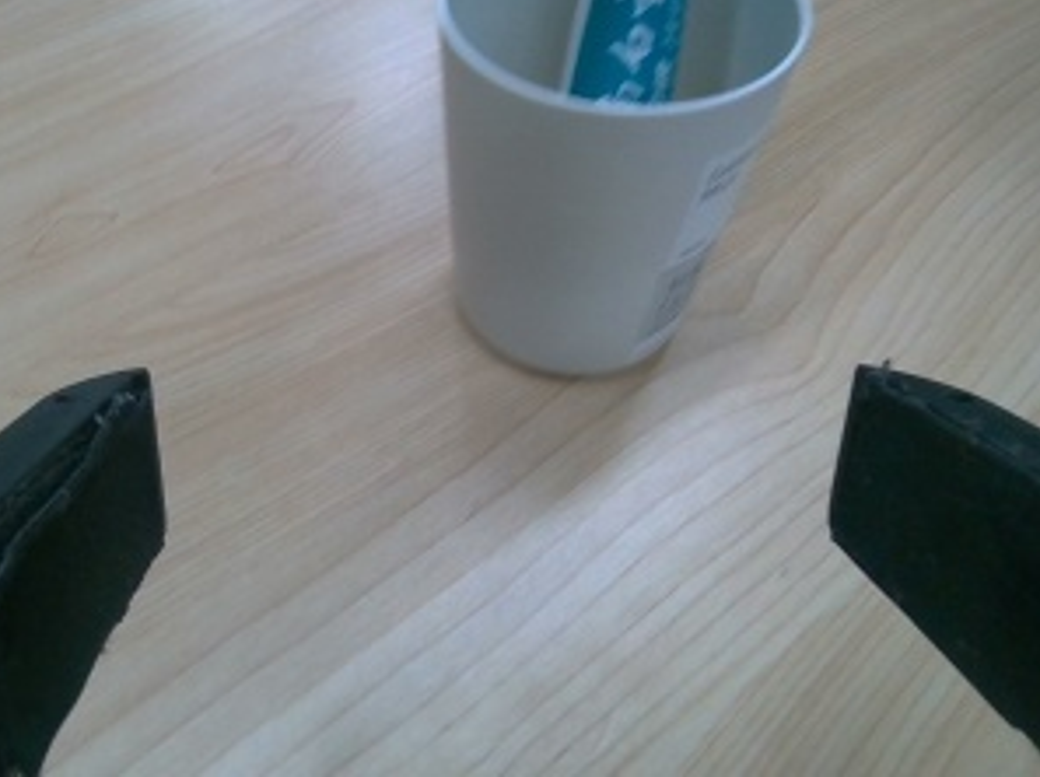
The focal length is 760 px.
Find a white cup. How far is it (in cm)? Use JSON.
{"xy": [611, 162], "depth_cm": 14.7}
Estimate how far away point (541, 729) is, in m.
0.17
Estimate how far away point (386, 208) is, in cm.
26.2
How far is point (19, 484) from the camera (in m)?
0.07
